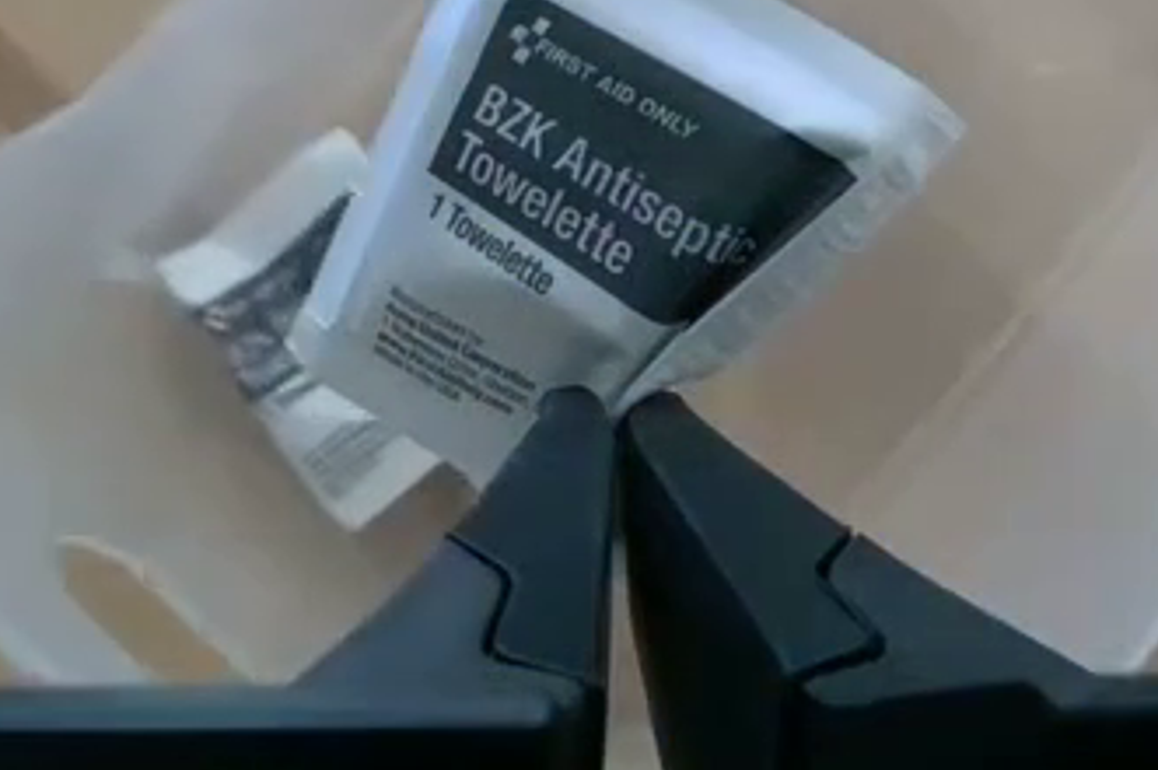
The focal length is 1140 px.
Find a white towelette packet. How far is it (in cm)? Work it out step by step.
Position in the image: (620, 194)
Endpoints: (389, 110), (774, 317)
Size in the image = sqrt((774 - 389)**2 + (317 - 110)**2) = 437 px
Physical size ~ 4.2 cm
Depth = focal length * physical size / size in the image = 1140 * 4.2 / 437 = 11.0 cm
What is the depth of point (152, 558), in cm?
20.4
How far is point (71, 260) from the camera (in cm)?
21.0
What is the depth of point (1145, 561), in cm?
19.5
